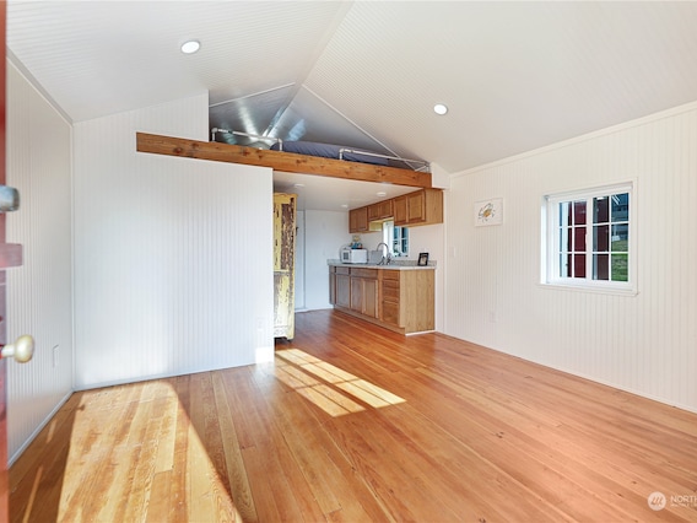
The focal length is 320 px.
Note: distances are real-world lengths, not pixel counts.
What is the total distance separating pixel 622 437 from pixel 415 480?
1.37m

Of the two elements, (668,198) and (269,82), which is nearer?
(668,198)

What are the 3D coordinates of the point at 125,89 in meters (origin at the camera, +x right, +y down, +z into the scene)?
(-1.71, -1.32, 2.48)

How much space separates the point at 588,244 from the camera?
3.03m

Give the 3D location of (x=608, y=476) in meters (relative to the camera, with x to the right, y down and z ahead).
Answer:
(1.29, 1.07, 1.63)

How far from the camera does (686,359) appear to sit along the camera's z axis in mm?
2312

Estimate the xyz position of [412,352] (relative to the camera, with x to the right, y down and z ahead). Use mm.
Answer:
(716, 1018, 3623)

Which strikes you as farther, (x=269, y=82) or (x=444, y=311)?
(x=444, y=311)

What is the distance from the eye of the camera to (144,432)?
79.5 inches

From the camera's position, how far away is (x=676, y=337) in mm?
2361

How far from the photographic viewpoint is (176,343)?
2.98 meters

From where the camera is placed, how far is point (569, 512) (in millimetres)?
1405

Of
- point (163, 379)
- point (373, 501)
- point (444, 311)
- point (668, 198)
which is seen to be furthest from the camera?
point (444, 311)

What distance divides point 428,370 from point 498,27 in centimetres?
276

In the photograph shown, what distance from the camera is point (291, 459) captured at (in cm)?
176

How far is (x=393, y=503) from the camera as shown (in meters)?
1.45

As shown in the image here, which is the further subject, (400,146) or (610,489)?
(400,146)

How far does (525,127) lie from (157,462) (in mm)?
3782

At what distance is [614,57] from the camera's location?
7.08 ft

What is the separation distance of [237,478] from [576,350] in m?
2.96

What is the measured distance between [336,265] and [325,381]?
3461 mm

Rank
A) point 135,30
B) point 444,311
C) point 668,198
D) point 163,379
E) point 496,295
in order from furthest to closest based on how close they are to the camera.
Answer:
point 444,311
point 496,295
point 163,379
point 668,198
point 135,30

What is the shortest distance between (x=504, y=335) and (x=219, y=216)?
10.8ft
